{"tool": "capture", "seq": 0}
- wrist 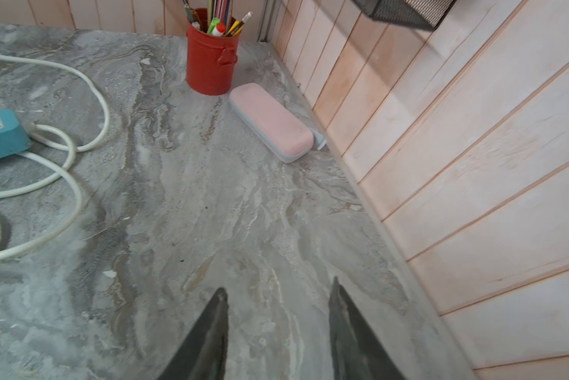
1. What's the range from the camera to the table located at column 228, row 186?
39.3 centimetres
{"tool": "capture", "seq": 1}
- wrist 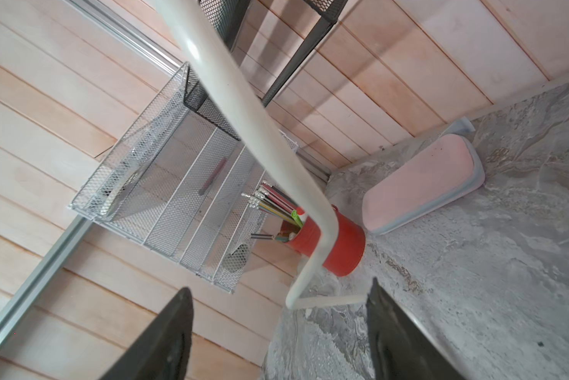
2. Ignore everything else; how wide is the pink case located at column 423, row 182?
7.4 centimetres
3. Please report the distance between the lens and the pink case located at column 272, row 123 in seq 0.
45.0 centimetres
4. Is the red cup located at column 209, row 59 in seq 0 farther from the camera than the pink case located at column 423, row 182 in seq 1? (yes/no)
Yes
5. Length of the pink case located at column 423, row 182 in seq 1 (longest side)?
17.5 centimetres
